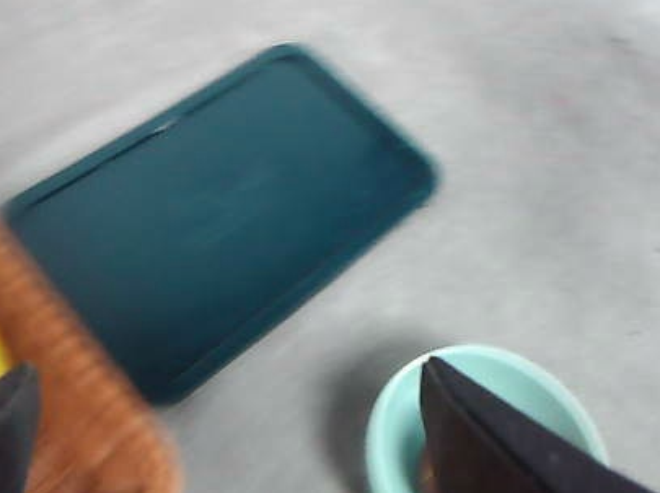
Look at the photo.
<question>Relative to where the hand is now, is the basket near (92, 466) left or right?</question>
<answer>left</answer>
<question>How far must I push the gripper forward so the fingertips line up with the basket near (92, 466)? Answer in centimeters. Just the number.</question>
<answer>19.6</answer>
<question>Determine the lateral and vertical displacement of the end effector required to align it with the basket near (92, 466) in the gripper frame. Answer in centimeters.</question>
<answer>left 7.1 / down 18.2</answer>
